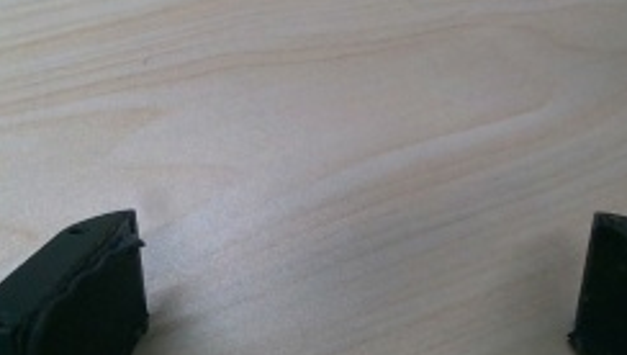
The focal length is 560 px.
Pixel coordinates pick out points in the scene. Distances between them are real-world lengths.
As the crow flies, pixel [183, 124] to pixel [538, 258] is 8 cm.
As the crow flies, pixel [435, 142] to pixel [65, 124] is 8 cm.
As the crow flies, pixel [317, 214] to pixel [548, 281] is 5 cm.
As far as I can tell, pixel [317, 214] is 11 cm from the camera.
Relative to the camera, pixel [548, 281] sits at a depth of 11 cm.
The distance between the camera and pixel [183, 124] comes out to 13 cm.
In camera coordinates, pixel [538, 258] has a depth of 11 cm.
